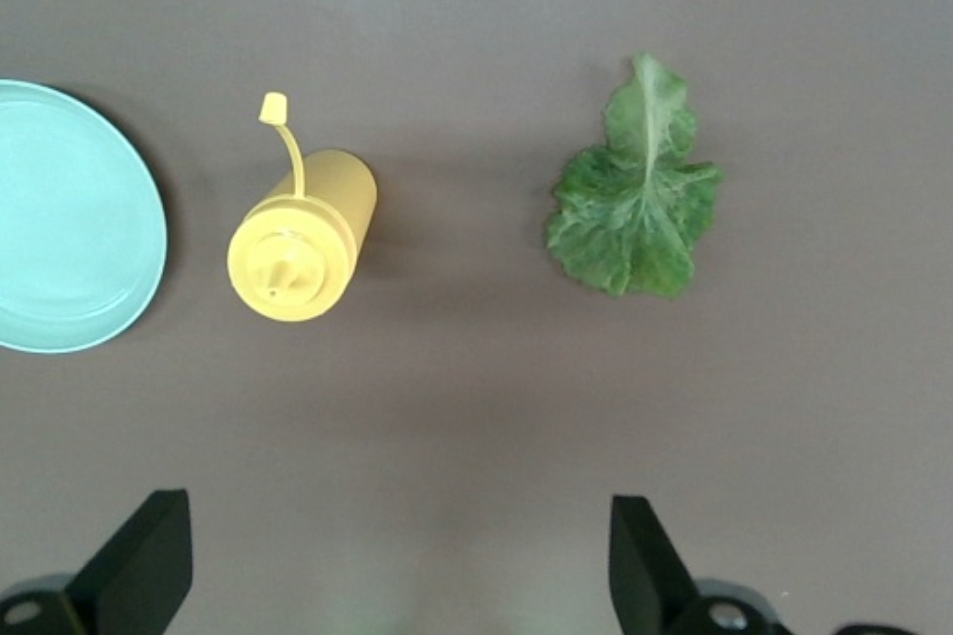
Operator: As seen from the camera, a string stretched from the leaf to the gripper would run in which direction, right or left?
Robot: left
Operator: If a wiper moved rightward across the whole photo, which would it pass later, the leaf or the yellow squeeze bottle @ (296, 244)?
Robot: the leaf
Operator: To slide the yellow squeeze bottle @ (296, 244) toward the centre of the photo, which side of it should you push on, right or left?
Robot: left
